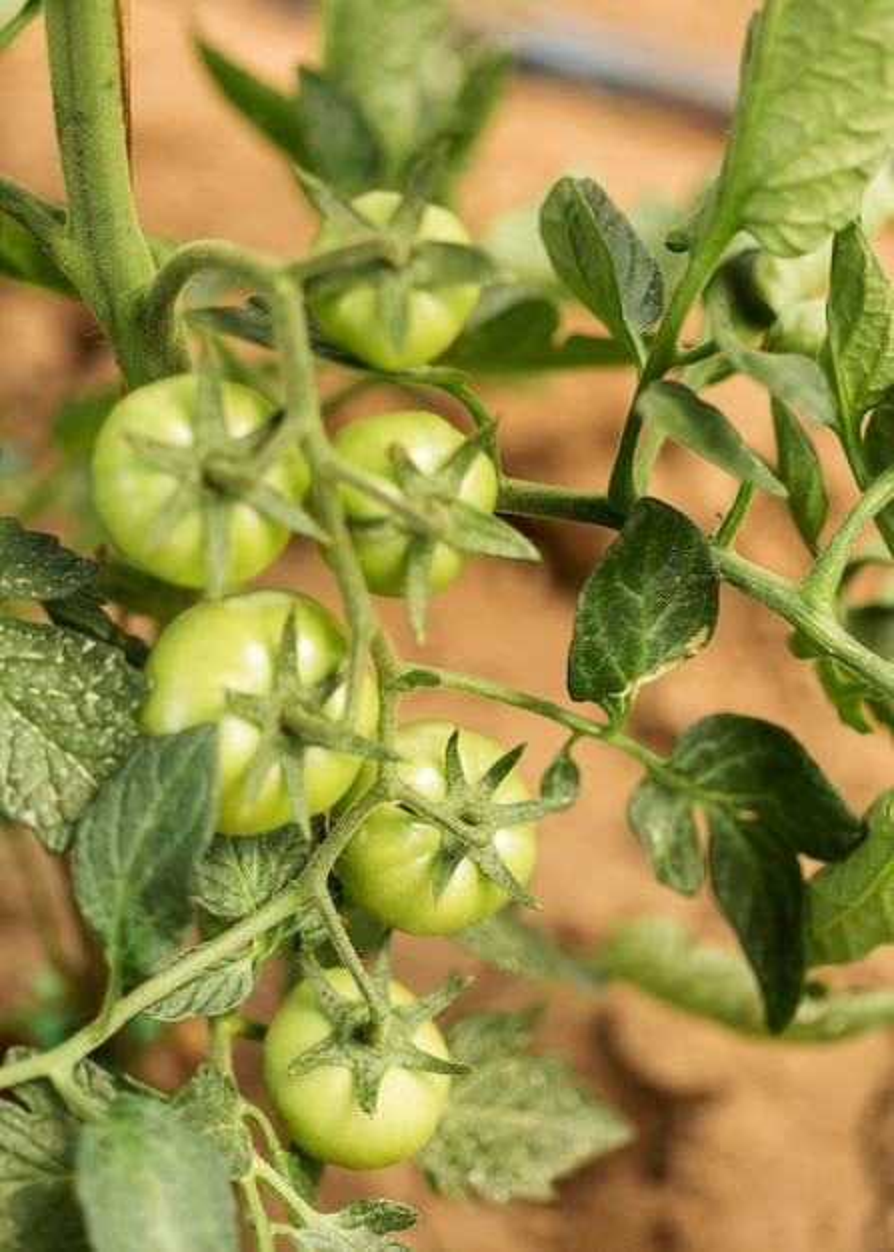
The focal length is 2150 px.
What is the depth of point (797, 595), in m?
0.526
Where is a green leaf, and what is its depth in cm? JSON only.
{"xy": [763, 839], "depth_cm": 56.3}
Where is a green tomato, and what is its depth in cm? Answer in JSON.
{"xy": [251, 671], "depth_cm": 45.8}
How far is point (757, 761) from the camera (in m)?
0.558
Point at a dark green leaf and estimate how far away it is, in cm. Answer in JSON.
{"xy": [147, 849], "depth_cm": 46.3}
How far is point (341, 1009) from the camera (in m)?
0.524
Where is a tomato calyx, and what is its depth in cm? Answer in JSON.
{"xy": [297, 725], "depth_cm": 45.4}
